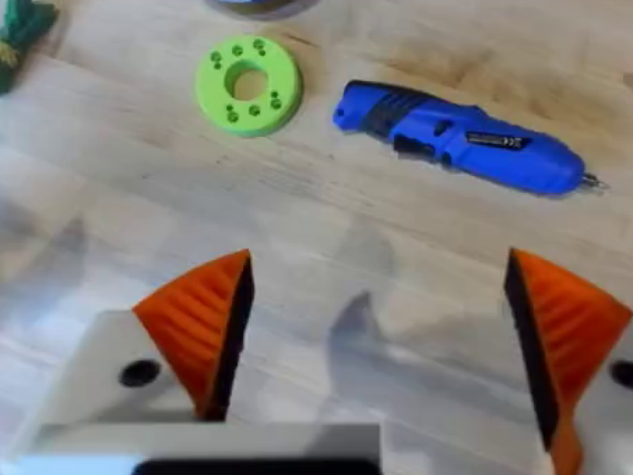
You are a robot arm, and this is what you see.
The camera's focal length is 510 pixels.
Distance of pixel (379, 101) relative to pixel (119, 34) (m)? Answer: 0.259 metres
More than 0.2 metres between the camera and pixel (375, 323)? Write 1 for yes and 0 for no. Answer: 1
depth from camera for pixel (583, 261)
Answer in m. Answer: Around 0.401 metres.
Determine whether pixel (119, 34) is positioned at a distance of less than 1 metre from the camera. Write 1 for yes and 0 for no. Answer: 1
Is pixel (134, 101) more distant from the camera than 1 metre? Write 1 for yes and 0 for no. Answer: 0
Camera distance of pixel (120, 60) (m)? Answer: Maybe 0.491 metres.
